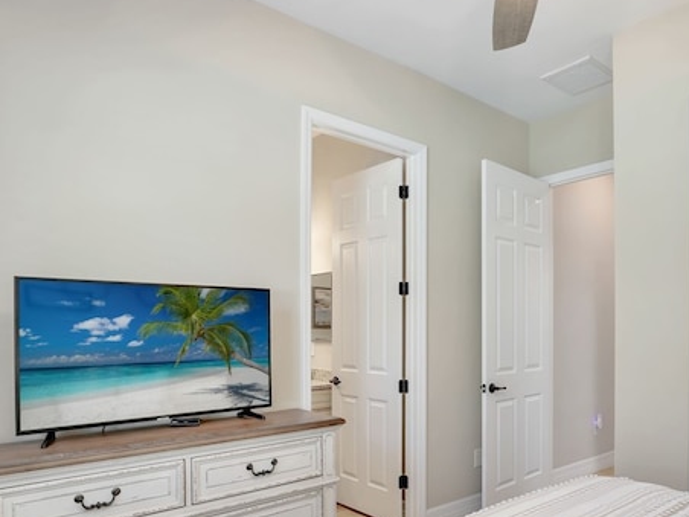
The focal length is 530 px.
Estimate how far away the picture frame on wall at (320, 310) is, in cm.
437.9
